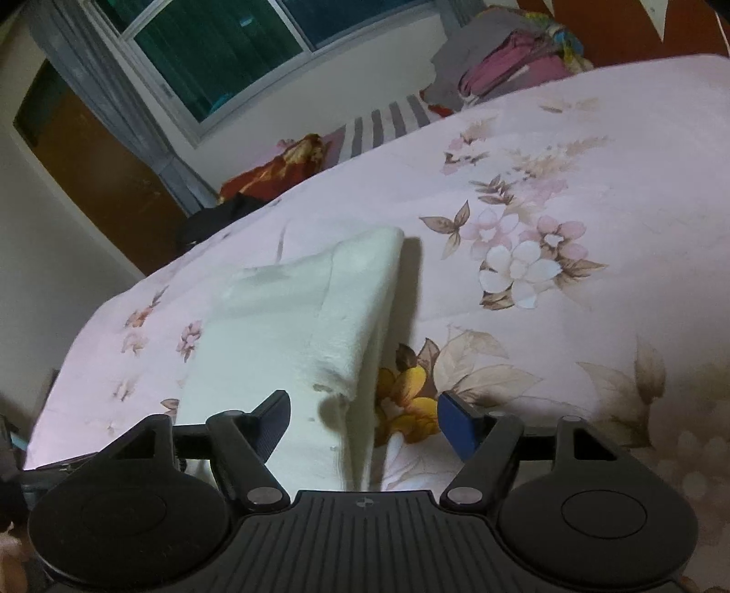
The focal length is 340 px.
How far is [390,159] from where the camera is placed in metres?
0.40

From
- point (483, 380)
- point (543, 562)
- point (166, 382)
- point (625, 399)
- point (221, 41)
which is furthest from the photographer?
point (221, 41)

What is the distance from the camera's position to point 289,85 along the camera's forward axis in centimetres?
149.6

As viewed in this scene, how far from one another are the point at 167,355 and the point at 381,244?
1.009 ft

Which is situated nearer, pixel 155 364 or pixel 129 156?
pixel 155 364

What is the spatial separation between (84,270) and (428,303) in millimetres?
2861

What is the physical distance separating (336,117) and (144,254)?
1786 millimetres

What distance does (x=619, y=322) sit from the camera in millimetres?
155

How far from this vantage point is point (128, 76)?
126.2cm

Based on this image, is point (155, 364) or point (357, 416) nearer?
point (357, 416)

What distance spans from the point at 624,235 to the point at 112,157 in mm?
2541

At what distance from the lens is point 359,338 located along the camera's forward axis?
0.21 metres

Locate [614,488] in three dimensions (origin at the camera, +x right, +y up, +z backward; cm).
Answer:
(5.2, -3.7, -5.0)

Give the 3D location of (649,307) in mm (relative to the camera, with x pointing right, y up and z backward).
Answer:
(163, 5, -146)

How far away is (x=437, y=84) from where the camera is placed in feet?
4.18

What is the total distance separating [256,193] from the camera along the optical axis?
122.5 centimetres

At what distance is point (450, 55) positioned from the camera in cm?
110.6
